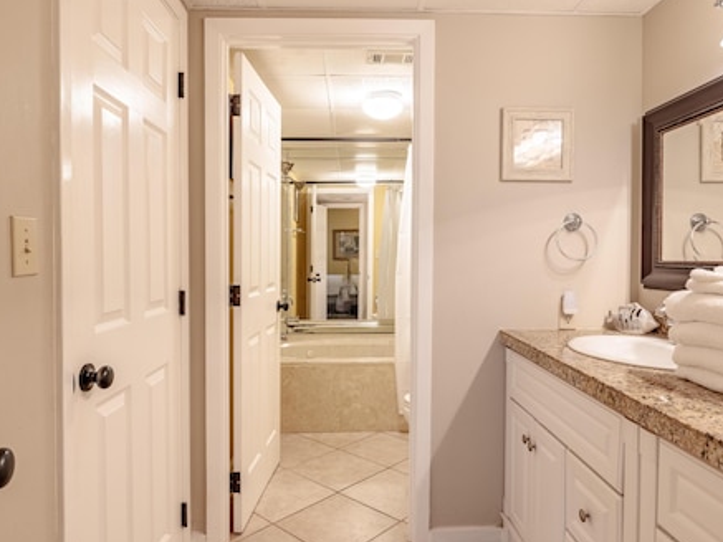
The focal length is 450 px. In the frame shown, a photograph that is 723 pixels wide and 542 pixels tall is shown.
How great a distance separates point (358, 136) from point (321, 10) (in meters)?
1.75

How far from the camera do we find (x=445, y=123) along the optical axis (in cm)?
184

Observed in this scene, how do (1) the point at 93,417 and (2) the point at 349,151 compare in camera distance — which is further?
(2) the point at 349,151

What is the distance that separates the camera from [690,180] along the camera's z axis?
161 centimetres

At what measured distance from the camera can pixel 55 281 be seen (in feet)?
3.27

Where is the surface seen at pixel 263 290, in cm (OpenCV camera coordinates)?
(-49, 9, 229)

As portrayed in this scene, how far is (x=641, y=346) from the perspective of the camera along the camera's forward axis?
155 centimetres

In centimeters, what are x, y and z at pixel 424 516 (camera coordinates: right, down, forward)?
(26, 100, 186)

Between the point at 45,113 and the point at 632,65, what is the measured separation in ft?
6.81

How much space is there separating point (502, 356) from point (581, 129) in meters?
0.99

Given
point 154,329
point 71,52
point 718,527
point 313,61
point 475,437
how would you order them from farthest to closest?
1. point 313,61
2. point 475,437
3. point 154,329
4. point 71,52
5. point 718,527

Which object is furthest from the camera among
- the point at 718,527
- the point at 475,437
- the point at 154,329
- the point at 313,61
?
the point at 313,61

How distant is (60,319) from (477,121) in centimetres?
159

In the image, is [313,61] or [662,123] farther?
[313,61]

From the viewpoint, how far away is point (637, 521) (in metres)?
1.01

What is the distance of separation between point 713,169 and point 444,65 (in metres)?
1.03

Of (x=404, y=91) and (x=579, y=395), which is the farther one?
(x=404, y=91)

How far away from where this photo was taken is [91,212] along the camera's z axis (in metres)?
1.13

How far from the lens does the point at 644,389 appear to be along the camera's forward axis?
1.04m

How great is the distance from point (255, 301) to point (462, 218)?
103 cm

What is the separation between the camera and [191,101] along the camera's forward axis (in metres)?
1.78

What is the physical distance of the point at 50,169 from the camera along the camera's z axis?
983 mm

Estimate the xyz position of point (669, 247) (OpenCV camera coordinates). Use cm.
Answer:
(116, -9, 170)
